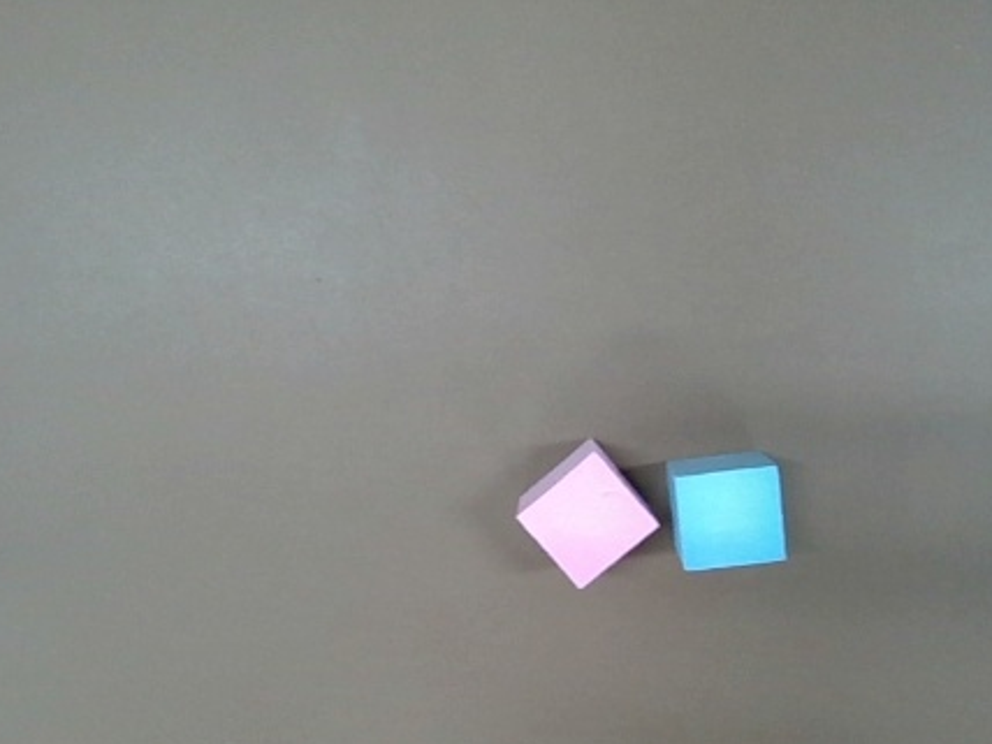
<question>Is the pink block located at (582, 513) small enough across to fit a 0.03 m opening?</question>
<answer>no</answer>
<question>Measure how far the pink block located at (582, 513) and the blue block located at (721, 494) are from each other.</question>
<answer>0.08 m</answer>
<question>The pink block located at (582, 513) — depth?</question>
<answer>0.54 m</answer>
